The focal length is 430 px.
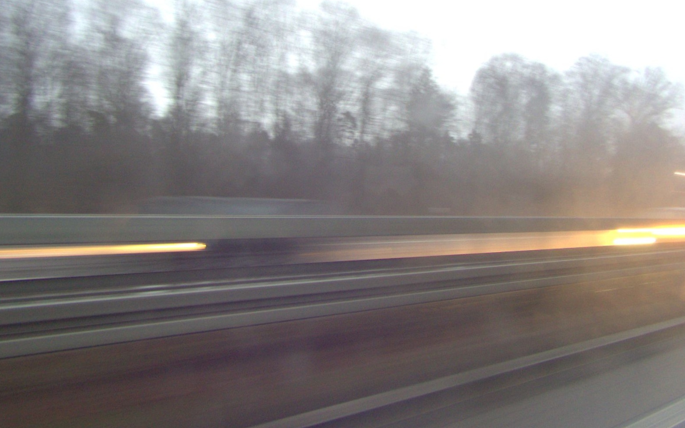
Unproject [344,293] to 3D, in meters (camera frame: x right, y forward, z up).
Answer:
(0.01, 3.88, -0.68)

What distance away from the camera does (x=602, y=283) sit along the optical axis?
768cm

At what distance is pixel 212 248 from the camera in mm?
3463

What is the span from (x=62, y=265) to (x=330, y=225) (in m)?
2.16

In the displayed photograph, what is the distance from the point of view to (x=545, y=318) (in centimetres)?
521

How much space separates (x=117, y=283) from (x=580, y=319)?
498 centimetres

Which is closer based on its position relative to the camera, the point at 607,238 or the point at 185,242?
the point at 185,242

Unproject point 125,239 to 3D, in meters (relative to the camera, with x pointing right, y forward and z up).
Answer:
(-1.56, 3.01, -0.17)

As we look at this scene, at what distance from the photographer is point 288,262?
428 cm

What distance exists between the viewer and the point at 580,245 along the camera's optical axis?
6.25m

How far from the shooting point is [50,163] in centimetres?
277

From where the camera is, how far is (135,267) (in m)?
3.37

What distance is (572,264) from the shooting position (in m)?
5.90

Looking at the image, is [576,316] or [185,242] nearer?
[185,242]

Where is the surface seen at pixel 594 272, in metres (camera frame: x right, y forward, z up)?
(3.45, 6.20, -0.77)

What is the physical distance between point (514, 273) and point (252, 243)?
323 centimetres

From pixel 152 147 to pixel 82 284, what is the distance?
108 feet

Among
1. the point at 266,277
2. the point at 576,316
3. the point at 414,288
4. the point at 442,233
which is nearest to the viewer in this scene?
the point at 266,277

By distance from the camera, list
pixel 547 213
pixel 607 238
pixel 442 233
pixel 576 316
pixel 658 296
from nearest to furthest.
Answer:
1. pixel 442 233
2. pixel 576 316
3. pixel 547 213
4. pixel 658 296
5. pixel 607 238

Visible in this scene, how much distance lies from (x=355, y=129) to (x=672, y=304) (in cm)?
4574

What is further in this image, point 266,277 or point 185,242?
point 266,277

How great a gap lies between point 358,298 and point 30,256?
8.37 feet

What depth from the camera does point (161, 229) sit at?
315 centimetres
